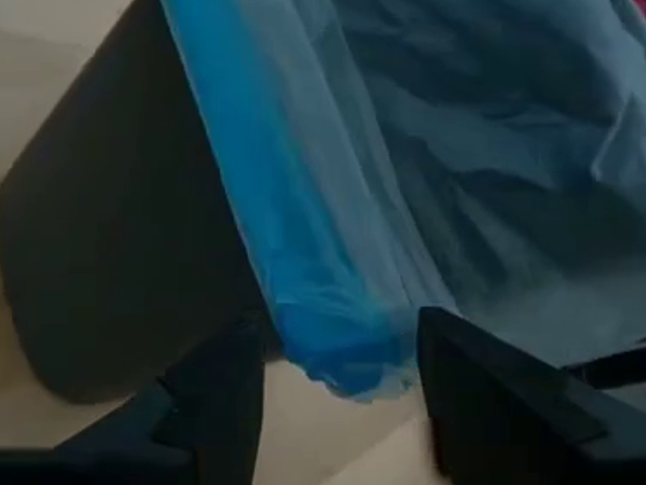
Camera-to-point at <338, 281> range? In inches, please.
4.1

Could you figure out which of the point at <66, 376> and the point at <440, 361> is farther away?
point at <66, 376>

Say how far the point at <338, 281> is from the point at <77, 148>. In inches, please.
6.8

Is the point at <109, 19> nearer to the camera than the point at <77, 148>, or the other way round?
point at <77, 148>

